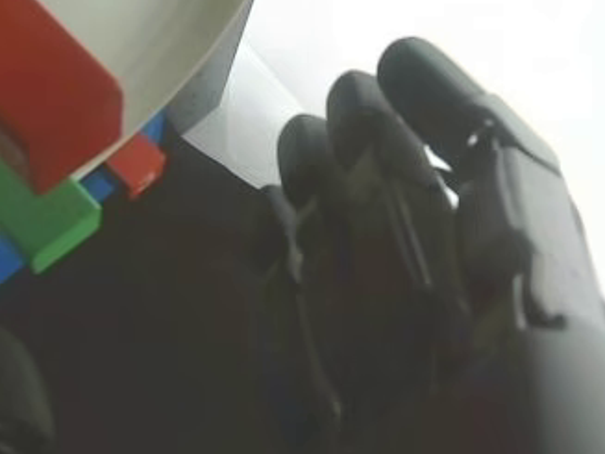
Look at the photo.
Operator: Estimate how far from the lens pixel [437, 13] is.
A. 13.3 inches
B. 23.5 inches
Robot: A
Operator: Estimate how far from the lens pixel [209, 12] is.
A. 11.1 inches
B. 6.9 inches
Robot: A
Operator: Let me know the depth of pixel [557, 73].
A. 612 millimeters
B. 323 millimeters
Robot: B
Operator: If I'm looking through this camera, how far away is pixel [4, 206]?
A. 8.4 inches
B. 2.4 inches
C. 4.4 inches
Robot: A
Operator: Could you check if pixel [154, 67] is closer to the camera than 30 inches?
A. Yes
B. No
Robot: A
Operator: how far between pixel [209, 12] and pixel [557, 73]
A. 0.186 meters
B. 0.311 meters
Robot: A
